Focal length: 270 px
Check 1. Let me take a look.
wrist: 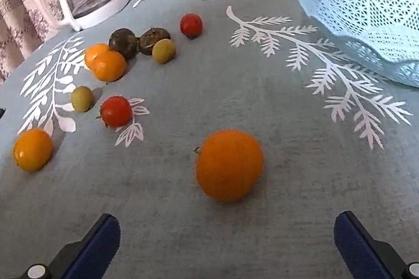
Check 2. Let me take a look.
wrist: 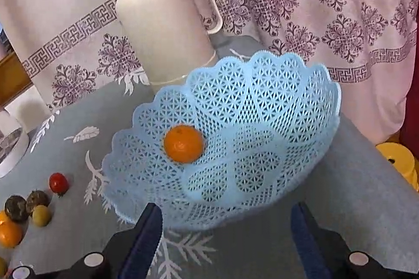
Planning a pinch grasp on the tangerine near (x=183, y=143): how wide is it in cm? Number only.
4.0
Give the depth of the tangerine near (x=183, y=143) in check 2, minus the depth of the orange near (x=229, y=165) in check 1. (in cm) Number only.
11.8
